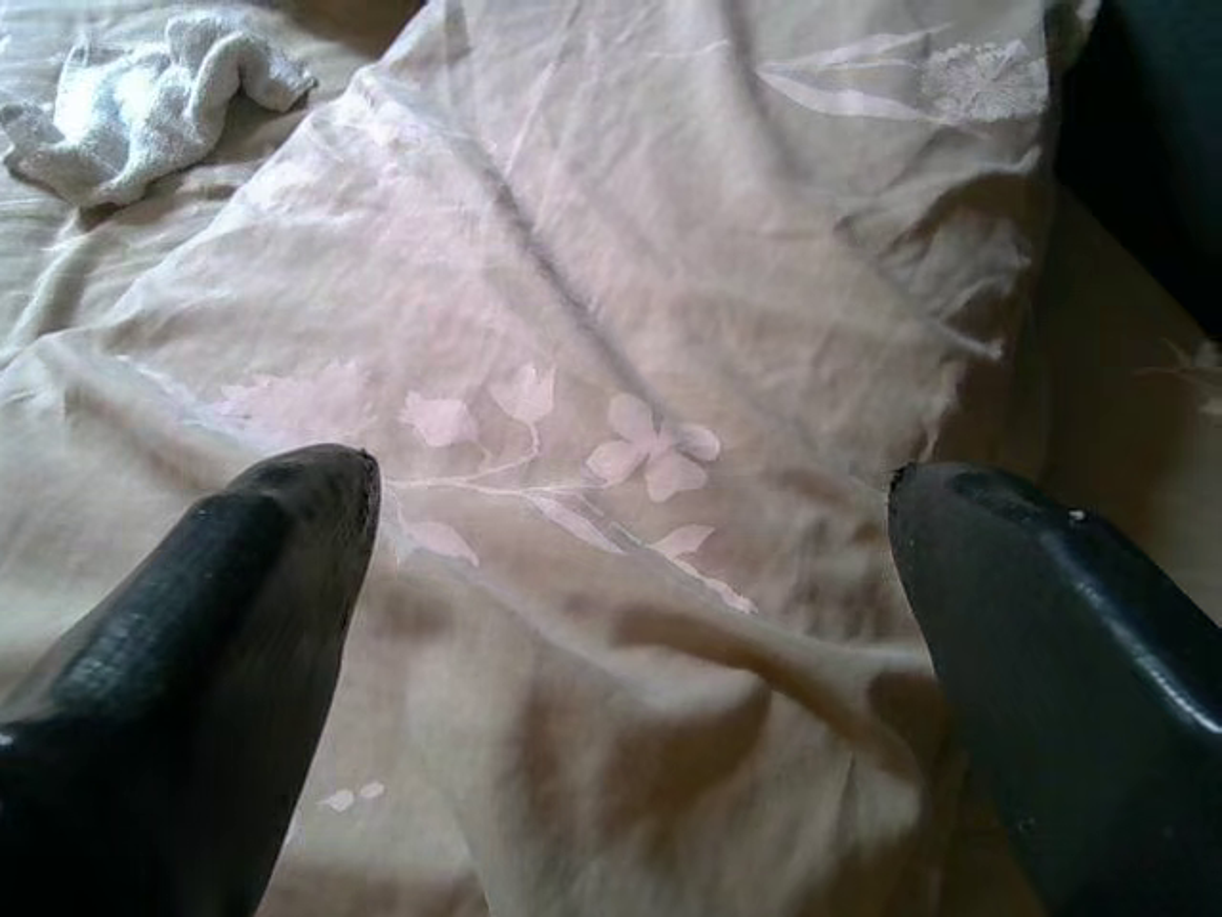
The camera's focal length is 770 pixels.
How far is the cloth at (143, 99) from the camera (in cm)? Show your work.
Actual size: about 18.0 cm
Edges: (20, 173), (253, 35)
Apparent size = sqrt((253 - 20)^2 + (173 - 35)^2) = 271 px
Distance from the camera = focal length * actual size / apparent size = 770 * 18.0 / 271 = 51.1 cm
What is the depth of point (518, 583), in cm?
21.6
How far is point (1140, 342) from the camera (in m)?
0.433
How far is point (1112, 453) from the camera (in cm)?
39.3
